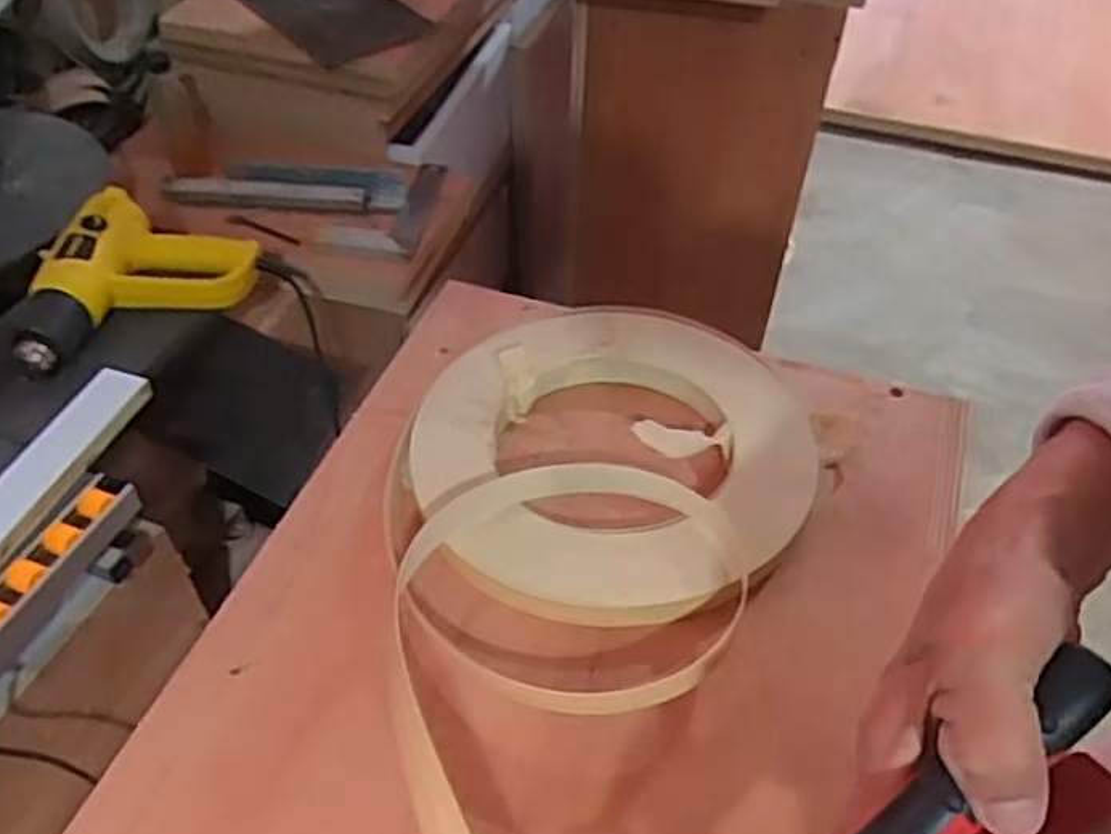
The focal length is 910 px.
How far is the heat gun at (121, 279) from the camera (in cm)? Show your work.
Endpoints: (12, 332), (260, 246)
Actual span ≈ 28.8 cm
Span in the image = √((260 - 12)² + (332 - 246)²) = 262 px
Depth = focal length × actual span / span in the image = 910 × 28.8 / 262 = 100.0 cm
